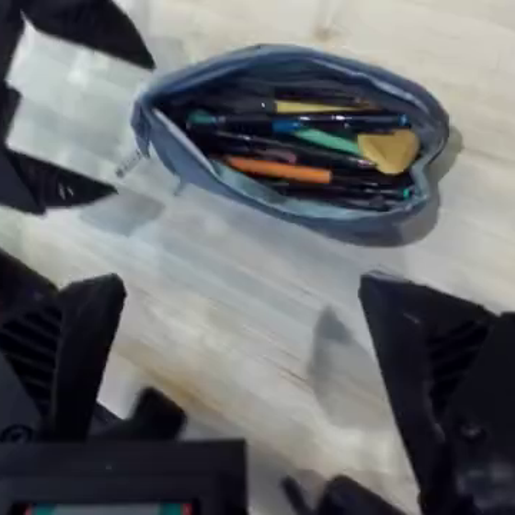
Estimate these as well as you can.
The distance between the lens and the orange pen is thirty-seven centimetres.
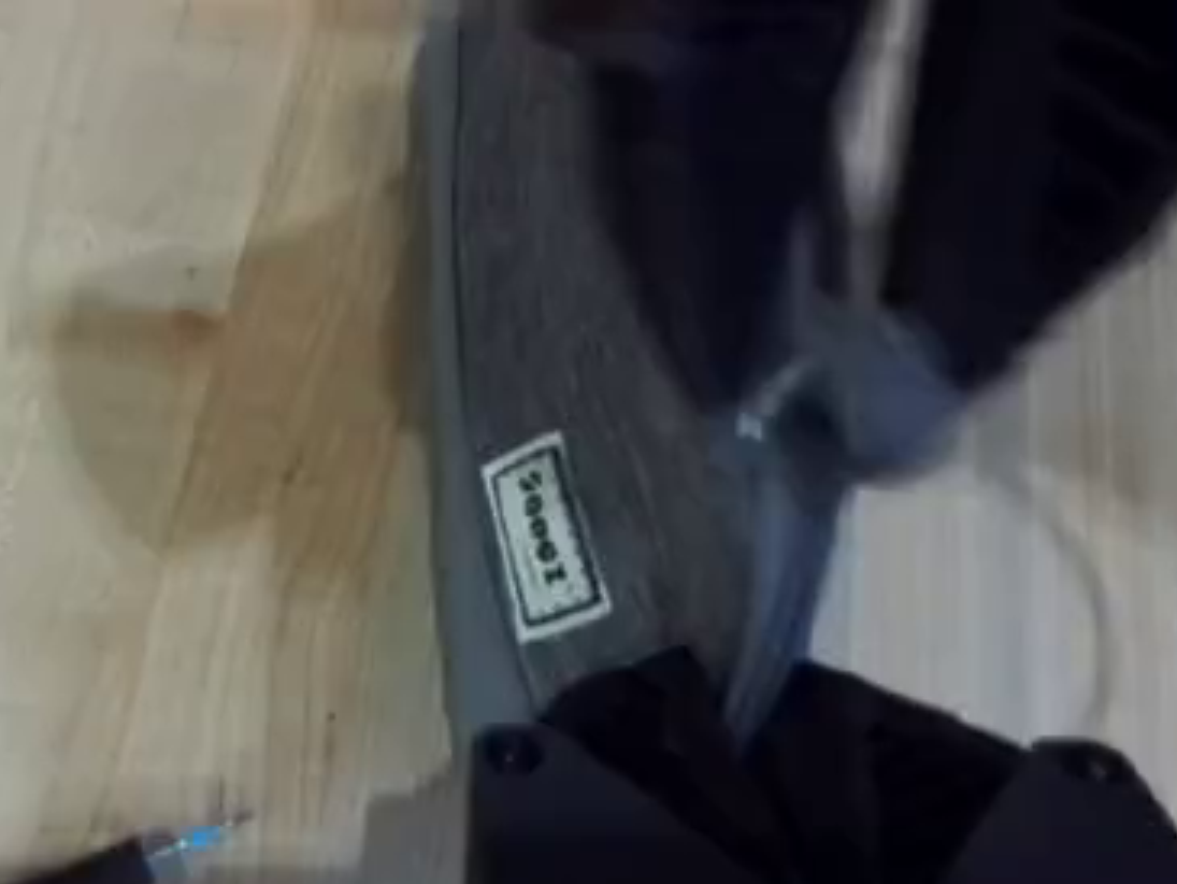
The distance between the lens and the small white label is twenty-one centimetres.
